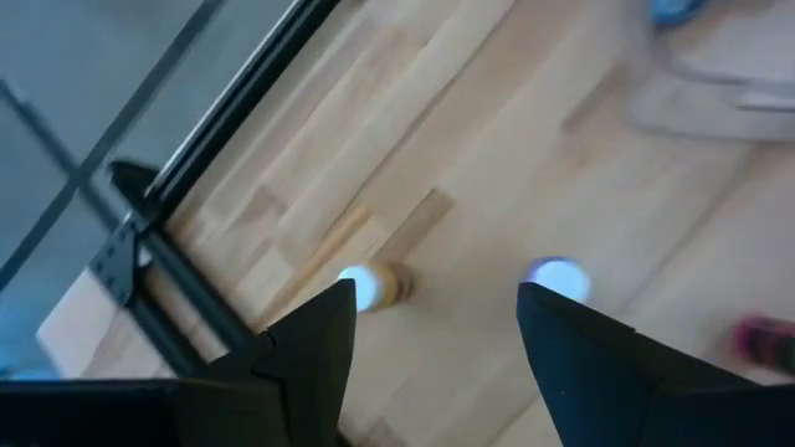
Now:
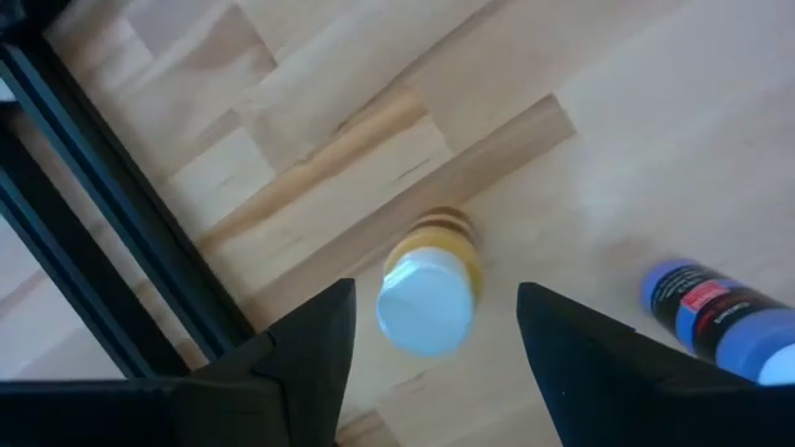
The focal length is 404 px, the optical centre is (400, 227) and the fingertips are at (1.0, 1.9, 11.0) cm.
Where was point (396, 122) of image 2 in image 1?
[357, 222]
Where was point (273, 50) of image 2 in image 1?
[285, 201]
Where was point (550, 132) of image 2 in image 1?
[441, 206]
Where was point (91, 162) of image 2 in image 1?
[191, 286]
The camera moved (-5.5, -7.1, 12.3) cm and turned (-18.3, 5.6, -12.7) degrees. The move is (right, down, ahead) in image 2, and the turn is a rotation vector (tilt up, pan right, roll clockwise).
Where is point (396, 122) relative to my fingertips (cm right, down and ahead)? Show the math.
Match in image 1: (357, 222)
Lens distortion: small
Corrected for the turn = (357, 222) rotated by (18.3, -5.6, 12.7) degrees = (330, 73)
Disparity in x = 330 − 396 = -66 px
Pixels from centre = 330 − 400 = -70 px
Depth = (focal length × move right − pixels from centre × move ahead) / disparity = (404 × (-5.5) − (-70) × 12.3) / (-66) = (-2222 − (-861)) / (-66) = -1361 / (-66) = 20.6 cm
Right of the camera = (x − centre x) × depth / focal length = (396 − 400) × 20.6 / 404 = -0.2 cm
Down from the camera = (y − centre y) × depth / focal length = (122 − 227) × 20.6 / 404 = -5.4 cm
Offset = (right, down, depth) − fingertips = (-0.2, -5.4, 20.6) − (1.0, 1.9, 11.0) = (-1.2, -7.3, 9.6) cm
Between the fingers? no
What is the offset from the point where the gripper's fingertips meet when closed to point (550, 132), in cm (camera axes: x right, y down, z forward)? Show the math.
Match in image 1: (441, 206)
Lens distortion: small
Corrected for the turn = (441, 206) rotated by (18.3, -5.6, 12.7) degrees = (422, 77)
Disparity in x = 422 − 550 = -128 px
Pixels from centre = 422 − 400 = 22 px
Depth = (focal length × move right − pixels from centre × move ahead) / disparity = (404 × (-5.5) − 22 × 12.3) / (-128) = (-2222 − 270.6) / (-128) = -2492.6 / (-128) = 19.5 cm
Right of the camera = (x − centre x) × depth / focal length = (550 − 400) × 19.5 / 404 = 7.2 cm
Down from the camera = (y − centre y) × depth / focal length = (132 − 227) × 19.5 / 404 = -4.6 cm
Offset = (right, down, depth) − fingertips = (7.2, -4.6, 19.5) − (1.0, 1.9, 11.0) = (6.2, -6.5, 8.5) cm
Between the fingers? no
